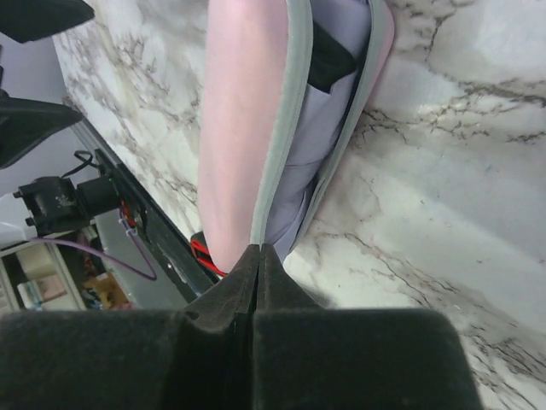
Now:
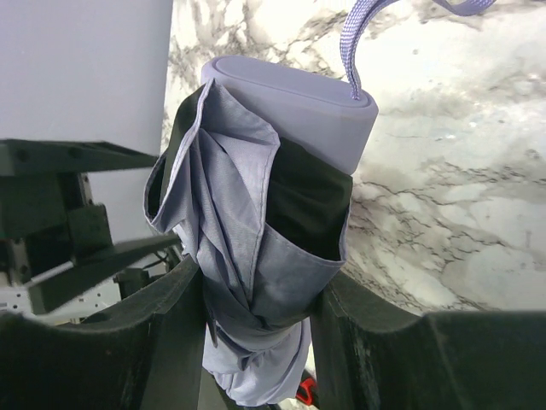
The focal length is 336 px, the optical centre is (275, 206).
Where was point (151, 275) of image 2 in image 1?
[76, 183]
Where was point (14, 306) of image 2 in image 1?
out of view
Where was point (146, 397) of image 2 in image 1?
on the gripper
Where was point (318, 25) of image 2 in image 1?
out of view
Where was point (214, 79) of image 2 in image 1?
moved
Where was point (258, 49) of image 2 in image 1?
out of view
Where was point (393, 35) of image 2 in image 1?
out of view
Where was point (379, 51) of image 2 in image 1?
out of view
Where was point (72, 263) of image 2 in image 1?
out of view
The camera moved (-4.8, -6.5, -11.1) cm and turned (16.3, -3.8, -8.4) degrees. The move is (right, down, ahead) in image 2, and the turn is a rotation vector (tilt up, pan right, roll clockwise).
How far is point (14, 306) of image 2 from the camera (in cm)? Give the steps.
Match in image 1: out of view, so can't triangulate
Depth ≈ 47.6 cm
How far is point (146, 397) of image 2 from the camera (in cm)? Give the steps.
Match in image 1: it moves with the camera, so can't triangulate
Depth ≈ 7.0 cm
